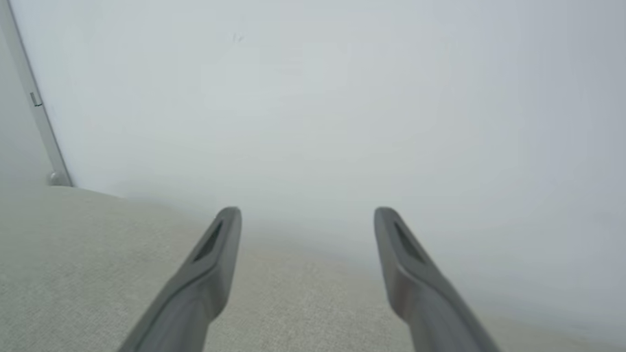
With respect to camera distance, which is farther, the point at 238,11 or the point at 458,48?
the point at 238,11

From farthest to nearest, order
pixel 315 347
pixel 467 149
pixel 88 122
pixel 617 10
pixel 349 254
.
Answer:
pixel 88 122 → pixel 349 254 → pixel 467 149 → pixel 617 10 → pixel 315 347

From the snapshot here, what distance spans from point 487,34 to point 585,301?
396 millimetres

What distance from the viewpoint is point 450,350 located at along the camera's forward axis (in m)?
0.06

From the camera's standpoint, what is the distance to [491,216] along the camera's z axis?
1.590ft

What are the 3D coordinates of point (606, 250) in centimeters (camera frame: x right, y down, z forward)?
(38.5, 9.8, 43.5)

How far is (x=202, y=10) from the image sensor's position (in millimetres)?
568

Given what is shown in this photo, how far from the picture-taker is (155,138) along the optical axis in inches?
28.77

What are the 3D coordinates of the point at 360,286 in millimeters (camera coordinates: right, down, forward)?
(54, 129, 387)

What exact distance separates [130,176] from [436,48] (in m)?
0.74

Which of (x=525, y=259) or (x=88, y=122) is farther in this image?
(x=88, y=122)

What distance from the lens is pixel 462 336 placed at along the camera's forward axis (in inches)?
2.60

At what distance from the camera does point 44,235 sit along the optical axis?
0.45m

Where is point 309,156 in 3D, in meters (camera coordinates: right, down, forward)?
(-0.006, -0.035, 0.576)

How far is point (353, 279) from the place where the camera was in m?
0.40

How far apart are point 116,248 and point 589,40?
617 millimetres

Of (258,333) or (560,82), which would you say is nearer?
(258,333)

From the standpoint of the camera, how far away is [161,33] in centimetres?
62.2

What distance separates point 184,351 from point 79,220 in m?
0.55

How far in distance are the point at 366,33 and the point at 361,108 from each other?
0.332ft

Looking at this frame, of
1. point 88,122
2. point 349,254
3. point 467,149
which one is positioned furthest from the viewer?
point 88,122

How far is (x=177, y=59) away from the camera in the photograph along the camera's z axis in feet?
2.06

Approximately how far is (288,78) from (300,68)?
0.086 feet
